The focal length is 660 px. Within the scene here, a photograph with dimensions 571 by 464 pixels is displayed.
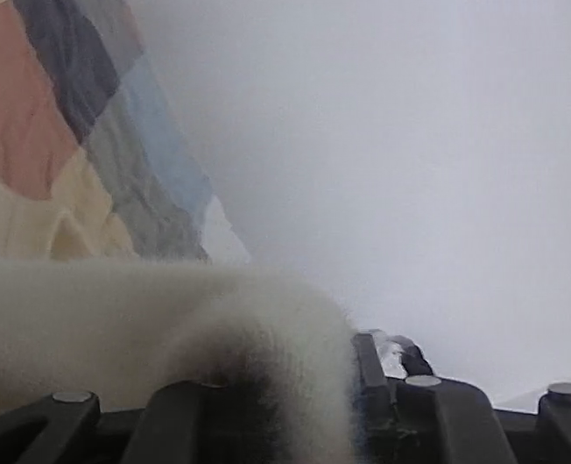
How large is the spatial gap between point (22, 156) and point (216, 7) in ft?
3.027

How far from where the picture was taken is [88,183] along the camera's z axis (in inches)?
26.42

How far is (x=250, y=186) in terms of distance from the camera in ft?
5.228

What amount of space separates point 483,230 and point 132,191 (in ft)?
3.646

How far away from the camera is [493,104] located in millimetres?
1461

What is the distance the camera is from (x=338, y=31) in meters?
1.394

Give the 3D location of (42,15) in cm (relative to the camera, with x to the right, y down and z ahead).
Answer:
(-28.0, -24.3, 68.9)

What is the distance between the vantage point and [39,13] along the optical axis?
680mm

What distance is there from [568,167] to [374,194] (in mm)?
496

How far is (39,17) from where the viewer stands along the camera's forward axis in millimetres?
681

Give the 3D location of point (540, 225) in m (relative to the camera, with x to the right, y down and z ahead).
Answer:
(0.657, -0.012, 1.615)

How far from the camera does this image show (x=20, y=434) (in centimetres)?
8.9

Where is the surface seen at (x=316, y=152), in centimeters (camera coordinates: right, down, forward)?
(7.2, -18.7, 154.3)

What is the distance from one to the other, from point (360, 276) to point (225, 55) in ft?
2.191

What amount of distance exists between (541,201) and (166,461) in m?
1.642

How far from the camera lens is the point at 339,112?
1.488 metres

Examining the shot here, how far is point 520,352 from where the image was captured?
182.9 cm
